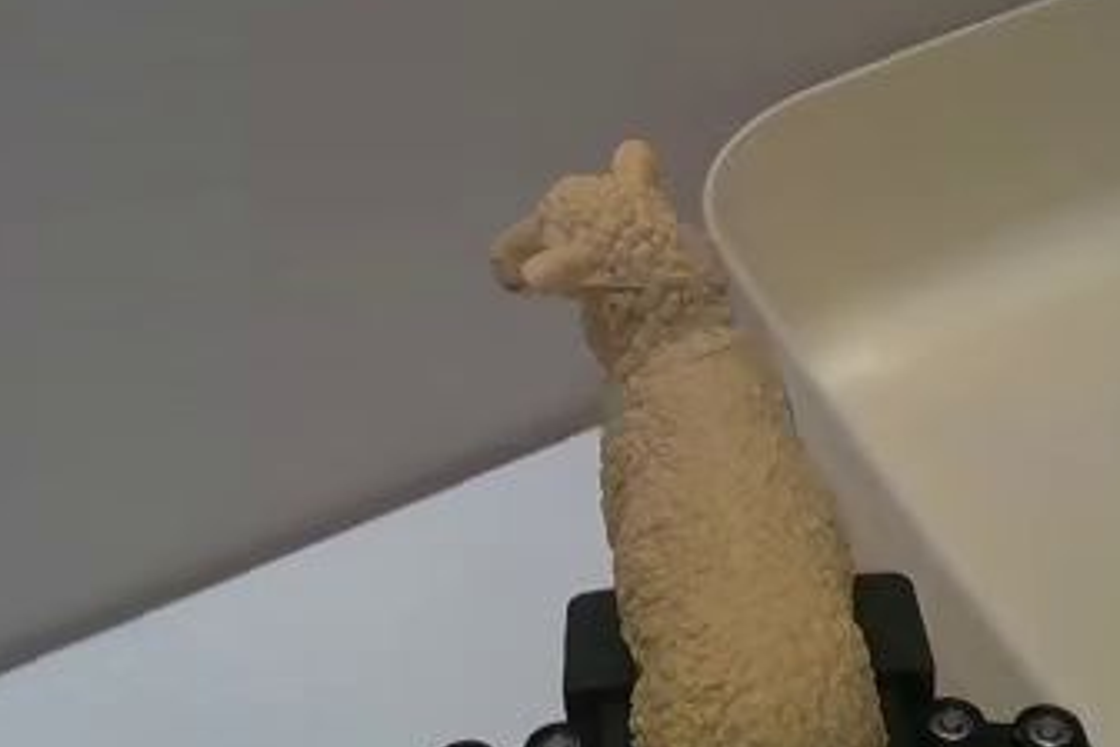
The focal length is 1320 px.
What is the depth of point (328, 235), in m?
0.315
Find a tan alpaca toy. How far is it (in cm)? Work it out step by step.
Pixel: (701, 521)
Edges: (610, 551), (825, 490)
Span in the image = sqrt((825 - 610)**2 + (551 - 490)**2) = 223 px
Actual span ~ 2.8 cm
Distance = focal length * actual span / span in the image = 1320 * 2.8 / 223 = 16.6 cm
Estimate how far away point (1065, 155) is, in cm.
38.5
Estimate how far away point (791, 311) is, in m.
0.364
